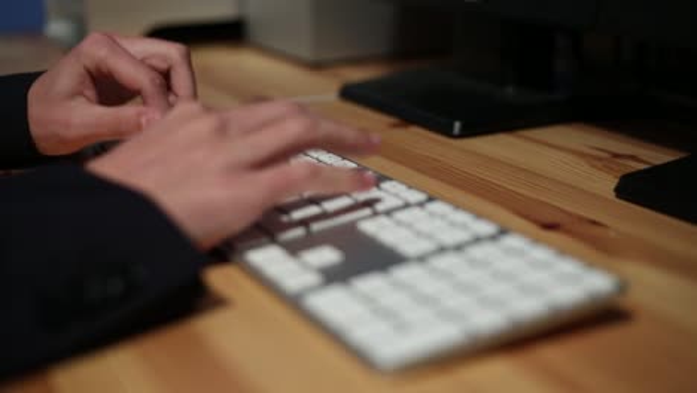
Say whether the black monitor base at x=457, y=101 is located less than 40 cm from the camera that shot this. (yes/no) No.
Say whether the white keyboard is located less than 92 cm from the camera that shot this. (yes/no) Yes.
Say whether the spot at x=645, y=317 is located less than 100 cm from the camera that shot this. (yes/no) Yes.
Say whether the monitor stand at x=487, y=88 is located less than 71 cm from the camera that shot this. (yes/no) No.
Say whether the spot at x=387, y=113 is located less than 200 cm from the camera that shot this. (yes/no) Yes.
